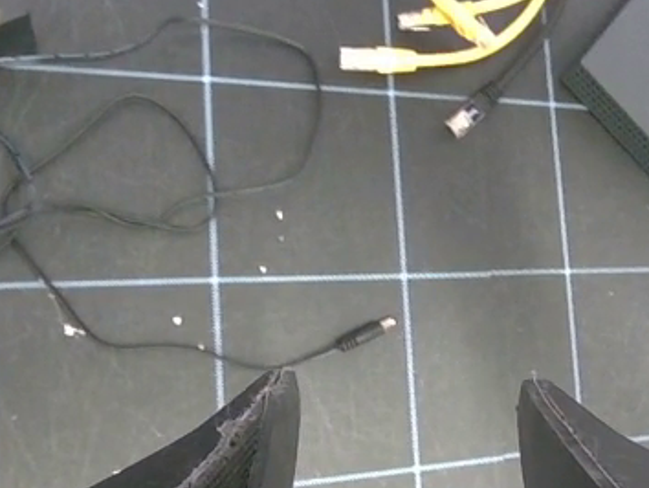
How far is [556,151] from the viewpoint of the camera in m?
0.449

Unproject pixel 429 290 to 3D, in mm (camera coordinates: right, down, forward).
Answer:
(61, 27, 410)

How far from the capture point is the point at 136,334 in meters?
0.369

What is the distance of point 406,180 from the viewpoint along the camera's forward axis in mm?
420

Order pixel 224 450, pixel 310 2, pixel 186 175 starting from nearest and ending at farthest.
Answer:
1. pixel 224 450
2. pixel 186 175
3. pixel 310 2

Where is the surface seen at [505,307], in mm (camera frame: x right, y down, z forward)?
(108, 38, 420)

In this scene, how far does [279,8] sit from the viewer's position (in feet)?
1.381

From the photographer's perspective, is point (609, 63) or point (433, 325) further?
point (609, 63)

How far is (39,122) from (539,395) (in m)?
0.320

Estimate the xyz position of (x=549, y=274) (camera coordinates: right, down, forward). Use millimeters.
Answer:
(138, 18, 431)

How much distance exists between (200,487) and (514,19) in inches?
16.91

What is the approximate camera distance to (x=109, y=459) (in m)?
0.355

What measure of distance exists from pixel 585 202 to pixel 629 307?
7.3 centimetres

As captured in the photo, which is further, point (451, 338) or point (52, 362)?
point (451, 338)

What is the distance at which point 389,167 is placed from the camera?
419 mm

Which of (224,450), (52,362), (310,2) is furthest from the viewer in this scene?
(310,2)

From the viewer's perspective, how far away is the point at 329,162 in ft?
1.347

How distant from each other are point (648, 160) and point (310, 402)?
270 millimetres

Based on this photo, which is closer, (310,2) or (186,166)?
(186,166)

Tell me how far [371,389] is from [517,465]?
0.101m

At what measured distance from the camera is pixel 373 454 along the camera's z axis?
38.4 cm

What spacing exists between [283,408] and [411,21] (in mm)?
345

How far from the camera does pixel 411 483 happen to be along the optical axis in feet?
1.267
